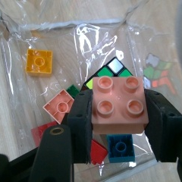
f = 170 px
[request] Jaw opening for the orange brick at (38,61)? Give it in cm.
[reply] 3.2 centimeters
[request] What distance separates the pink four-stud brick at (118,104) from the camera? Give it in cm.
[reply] 9.2 centimeters
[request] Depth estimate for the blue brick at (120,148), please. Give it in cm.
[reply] 21.2 centimeters
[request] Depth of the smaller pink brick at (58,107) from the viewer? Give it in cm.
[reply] 19.3 centimeters
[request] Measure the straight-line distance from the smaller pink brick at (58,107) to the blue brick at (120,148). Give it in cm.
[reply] 9.3 centimeters
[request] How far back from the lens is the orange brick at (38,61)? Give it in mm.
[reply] 219 millimeters
